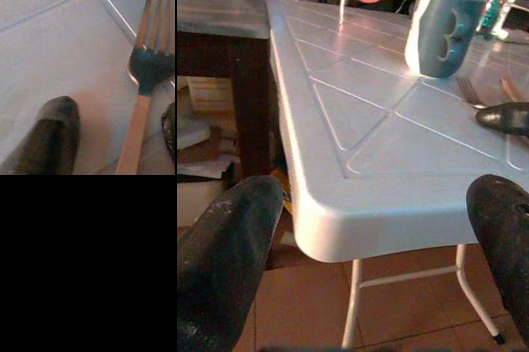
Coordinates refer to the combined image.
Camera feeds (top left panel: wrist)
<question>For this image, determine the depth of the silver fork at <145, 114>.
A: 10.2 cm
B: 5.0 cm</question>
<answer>A</answer>
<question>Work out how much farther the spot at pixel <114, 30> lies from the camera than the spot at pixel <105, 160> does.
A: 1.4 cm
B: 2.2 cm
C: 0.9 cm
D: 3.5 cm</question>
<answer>D</answer>
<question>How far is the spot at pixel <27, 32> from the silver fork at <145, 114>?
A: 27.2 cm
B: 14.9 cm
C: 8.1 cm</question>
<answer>C</answer>
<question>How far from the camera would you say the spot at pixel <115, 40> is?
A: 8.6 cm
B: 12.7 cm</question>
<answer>B</answer>
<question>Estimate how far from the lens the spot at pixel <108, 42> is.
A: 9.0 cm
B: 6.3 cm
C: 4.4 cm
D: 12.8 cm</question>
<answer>D</answer>
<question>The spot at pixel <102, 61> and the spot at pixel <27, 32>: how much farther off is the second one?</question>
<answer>2.1 cm</answer>
